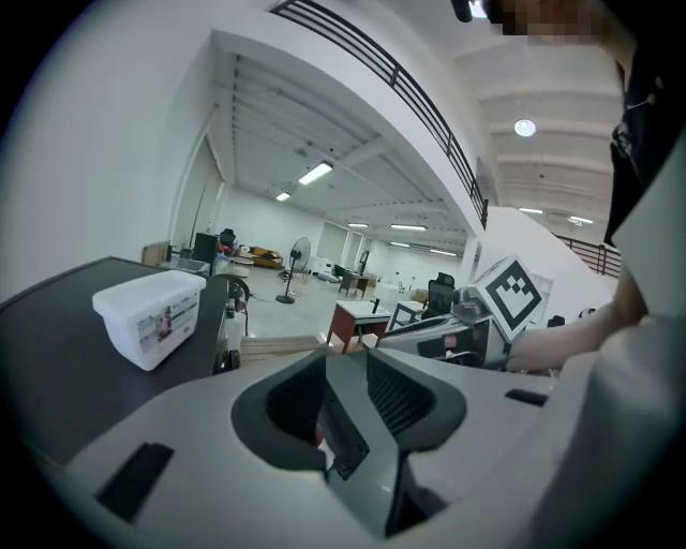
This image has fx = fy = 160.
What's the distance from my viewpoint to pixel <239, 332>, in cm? Looks like 111 centimeters.
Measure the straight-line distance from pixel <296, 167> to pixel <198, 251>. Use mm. About 2456 millimeters.
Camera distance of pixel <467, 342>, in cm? 13 centimeters or so.
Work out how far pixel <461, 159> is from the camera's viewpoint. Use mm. About 2423 millimeters from the camera.
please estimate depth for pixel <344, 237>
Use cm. Somewhere near 551 centimeters.
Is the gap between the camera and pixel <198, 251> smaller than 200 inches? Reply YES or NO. YES
